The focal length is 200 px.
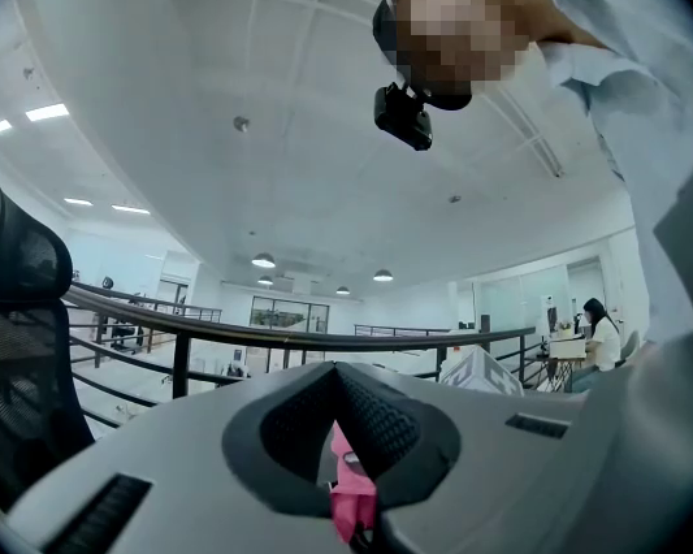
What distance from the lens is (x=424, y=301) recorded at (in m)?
5.36

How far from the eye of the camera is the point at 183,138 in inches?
69.34

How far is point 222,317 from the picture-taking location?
6.09m

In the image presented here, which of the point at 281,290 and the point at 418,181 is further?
the point at 281,290

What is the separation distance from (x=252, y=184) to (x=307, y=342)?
352.5 centimetres

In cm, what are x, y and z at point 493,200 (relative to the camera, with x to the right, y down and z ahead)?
(300.6, -149.4, 329.5)

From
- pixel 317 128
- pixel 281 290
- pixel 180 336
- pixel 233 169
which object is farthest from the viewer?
pixel 281 290

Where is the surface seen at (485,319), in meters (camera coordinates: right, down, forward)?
(2.810, 0.886, 3.502)

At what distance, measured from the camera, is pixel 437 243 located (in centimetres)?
450.3

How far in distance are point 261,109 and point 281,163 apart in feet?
3.19

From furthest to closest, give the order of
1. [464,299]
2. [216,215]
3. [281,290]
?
[281,290] > [464,299] > [216,215]

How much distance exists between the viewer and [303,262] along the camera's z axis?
6.87 metres

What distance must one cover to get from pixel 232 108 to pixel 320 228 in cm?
321.2

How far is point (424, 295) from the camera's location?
538.8 centimetres

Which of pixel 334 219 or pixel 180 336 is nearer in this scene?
pixel 180 336

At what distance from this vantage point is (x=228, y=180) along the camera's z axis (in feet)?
10.00

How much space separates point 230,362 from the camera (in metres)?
6.51

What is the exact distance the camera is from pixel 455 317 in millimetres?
4616

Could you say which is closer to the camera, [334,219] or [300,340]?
[300,340]

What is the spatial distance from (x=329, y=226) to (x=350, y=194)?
127.9 cm

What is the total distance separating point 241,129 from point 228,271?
5615 mm

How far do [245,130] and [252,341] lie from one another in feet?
6.72

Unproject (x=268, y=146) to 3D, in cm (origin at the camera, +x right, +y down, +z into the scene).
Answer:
(-117.4, -197.7, 246.3)
